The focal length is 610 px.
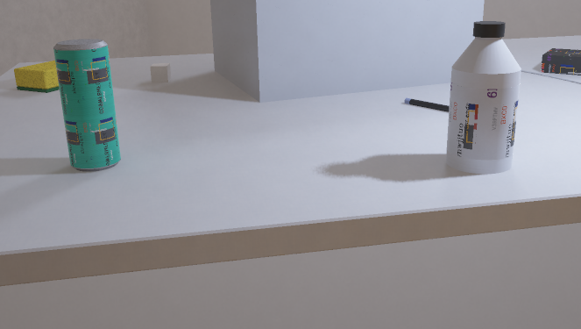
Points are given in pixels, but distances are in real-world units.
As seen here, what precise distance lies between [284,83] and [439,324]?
3.299 feet

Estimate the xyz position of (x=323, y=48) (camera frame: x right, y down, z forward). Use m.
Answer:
(0.052, -0.180, 0.946)

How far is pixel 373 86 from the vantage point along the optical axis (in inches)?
39.22

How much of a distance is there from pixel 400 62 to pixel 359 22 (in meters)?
0.103

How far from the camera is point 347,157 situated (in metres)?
0.678

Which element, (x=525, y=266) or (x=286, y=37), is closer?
(x=286, y=37)

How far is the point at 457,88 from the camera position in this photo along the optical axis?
0.609 meters

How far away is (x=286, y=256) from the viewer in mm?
2057

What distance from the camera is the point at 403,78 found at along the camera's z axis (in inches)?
39.80

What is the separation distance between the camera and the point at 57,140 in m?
0.765

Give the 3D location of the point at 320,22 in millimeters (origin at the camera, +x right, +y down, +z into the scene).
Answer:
(46, -217, 931)

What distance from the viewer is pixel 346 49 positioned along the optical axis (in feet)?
3.148

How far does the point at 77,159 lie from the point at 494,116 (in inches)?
16.94

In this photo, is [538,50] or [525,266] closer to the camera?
[538,50]

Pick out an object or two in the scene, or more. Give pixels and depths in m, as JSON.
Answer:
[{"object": "can", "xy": [88, 103], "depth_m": 0.625}, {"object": "pen", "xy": [427, 104], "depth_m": 0.877}, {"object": "bottle", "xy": [483, 103], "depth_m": 0.595}, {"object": "box", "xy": [566, 61], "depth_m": 1.087}]

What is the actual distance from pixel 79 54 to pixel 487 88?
404mm

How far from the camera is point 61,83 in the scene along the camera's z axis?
0.624m
